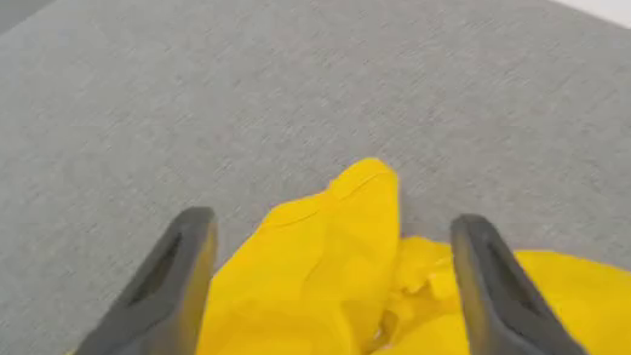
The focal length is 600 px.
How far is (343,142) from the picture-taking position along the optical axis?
0.296 m

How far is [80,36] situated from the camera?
0.415 metres

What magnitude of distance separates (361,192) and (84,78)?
229mm

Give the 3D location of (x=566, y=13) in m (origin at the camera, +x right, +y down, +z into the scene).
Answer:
(0.146, -0.095, 0.345)

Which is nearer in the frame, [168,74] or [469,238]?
[469,238]

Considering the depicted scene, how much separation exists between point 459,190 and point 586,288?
0.078 meters

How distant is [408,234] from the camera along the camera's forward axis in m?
0.255

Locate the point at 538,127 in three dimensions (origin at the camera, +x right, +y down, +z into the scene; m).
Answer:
(0.106, -0.023, 0.284)

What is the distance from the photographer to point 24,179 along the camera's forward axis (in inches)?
13.09

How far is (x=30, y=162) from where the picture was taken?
1.115 ft

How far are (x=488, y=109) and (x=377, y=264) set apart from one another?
4.86 inches

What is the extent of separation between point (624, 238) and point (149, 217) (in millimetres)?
212

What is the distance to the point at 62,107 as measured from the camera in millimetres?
366

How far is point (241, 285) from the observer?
21.3 cm

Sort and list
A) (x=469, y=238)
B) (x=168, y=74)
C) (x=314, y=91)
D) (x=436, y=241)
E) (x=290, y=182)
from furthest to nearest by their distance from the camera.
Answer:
1. (x=168, y=74)
2. (x=314, y=91)
3. (x=290, y=182)
4. (x=436, y=241)
5. (x=469, y=238)

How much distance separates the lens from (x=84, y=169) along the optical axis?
32.6cm

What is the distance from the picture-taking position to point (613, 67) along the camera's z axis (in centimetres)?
30.8

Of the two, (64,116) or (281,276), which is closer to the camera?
(281,276)

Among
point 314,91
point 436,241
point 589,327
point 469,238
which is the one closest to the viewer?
point 469,238

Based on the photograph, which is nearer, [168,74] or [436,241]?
[436,241]

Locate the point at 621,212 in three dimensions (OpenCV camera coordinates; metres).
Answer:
(0.127, 0.015, 0.246)

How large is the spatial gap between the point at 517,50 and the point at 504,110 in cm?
4.9

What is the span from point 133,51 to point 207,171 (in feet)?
0.425
